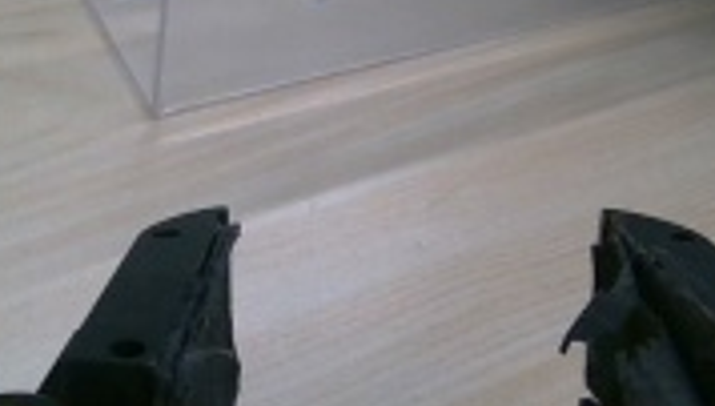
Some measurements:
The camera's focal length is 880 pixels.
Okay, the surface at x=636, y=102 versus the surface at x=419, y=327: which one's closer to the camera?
The surface at x=419, y=327.
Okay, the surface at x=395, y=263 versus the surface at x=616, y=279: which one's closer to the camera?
The surface at x=616, y=279.
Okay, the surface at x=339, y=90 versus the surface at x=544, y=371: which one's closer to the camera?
The surface at x=544, y=371.
